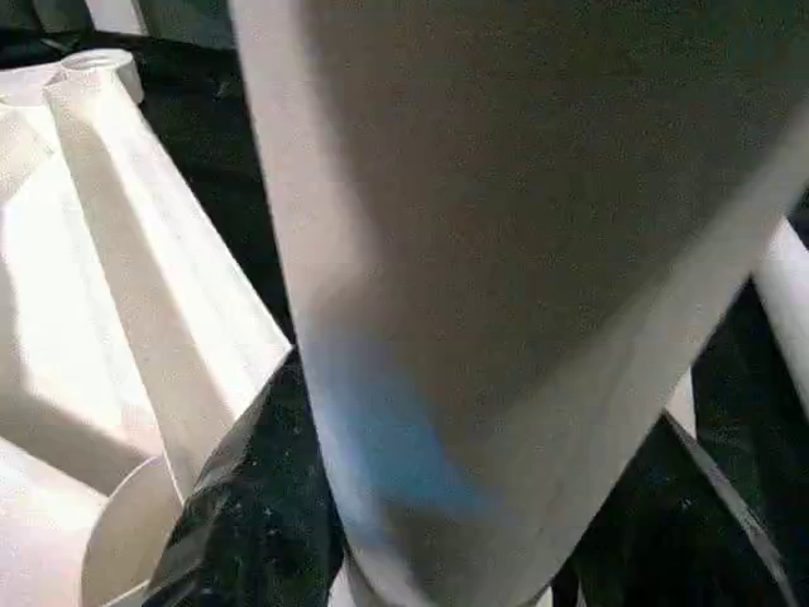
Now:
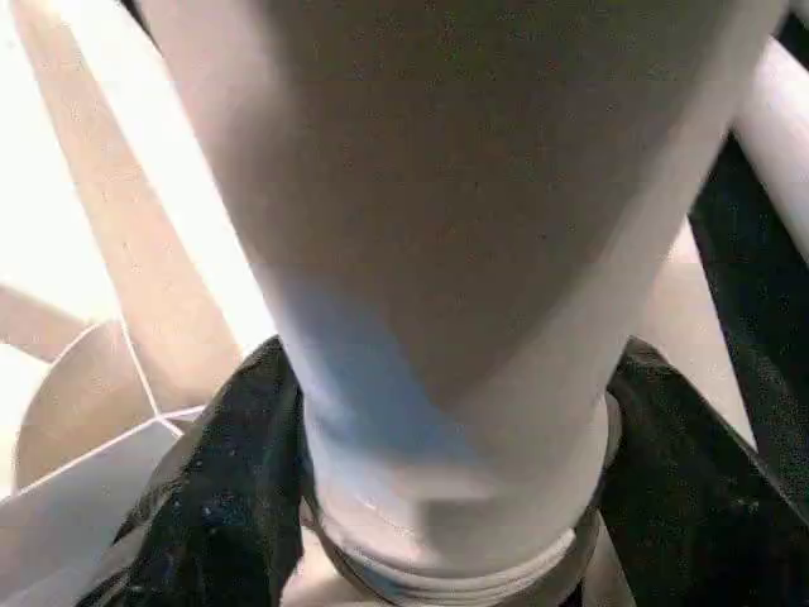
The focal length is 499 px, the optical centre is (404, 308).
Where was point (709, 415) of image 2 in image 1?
on the gripper
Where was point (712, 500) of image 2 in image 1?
on the gripper
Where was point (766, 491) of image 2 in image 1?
on the gripper
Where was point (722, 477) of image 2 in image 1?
on the gripper
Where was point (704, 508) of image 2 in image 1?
on the gripper
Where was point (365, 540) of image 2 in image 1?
out of view
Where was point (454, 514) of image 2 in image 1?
out of view
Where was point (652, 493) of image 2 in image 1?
on the gripper
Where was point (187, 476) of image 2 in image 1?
on the gripper
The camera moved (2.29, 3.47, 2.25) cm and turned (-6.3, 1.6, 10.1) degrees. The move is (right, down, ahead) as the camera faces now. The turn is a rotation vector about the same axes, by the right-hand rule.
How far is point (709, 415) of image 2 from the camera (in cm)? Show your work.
In image 1: it moves with the camera, so can't triangulate
Depth by eye ≈ 7.1 cm
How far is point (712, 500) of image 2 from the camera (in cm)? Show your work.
In image 1: it moves with the camera, so can't triangulate
Depth by eye ≈ 6.4 cm
